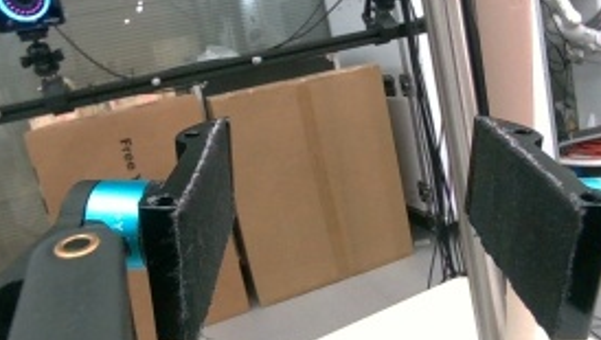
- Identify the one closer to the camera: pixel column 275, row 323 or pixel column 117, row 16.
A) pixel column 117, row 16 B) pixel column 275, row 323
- B)
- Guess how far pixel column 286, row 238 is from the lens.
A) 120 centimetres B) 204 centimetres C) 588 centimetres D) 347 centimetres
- B)
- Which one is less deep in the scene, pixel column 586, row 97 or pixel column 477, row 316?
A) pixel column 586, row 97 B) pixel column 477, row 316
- B)
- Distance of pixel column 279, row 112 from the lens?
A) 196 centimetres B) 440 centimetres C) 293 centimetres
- A)
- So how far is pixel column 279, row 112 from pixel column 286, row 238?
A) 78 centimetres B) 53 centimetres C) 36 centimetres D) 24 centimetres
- B)
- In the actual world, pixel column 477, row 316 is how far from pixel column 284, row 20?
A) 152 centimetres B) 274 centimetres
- B)
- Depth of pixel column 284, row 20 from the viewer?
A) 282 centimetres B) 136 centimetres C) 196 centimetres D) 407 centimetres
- A)
